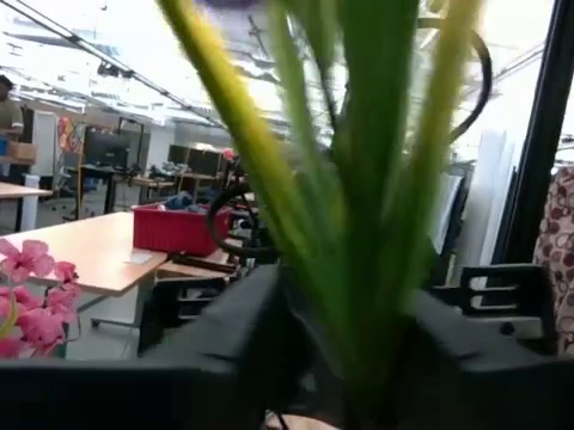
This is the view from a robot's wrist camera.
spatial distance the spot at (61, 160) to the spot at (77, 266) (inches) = 150.5
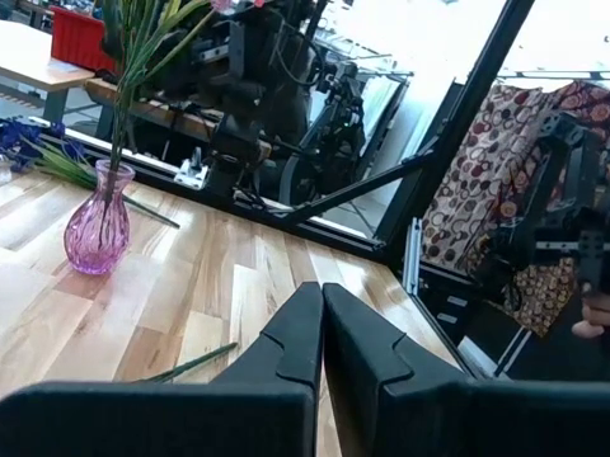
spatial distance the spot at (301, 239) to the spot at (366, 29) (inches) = 157.7
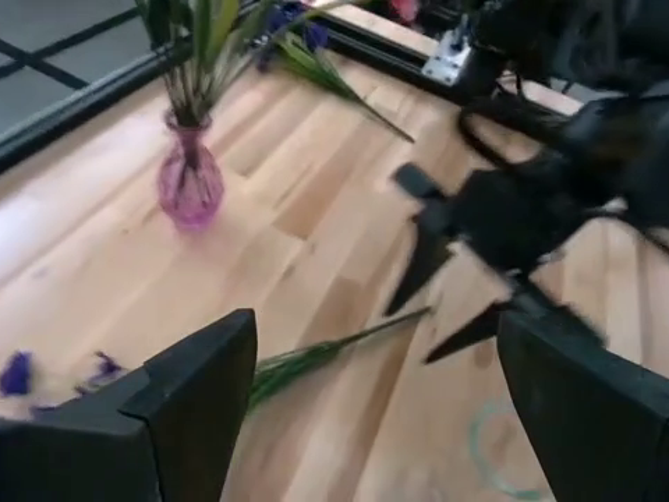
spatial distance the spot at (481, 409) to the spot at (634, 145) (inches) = 9.6
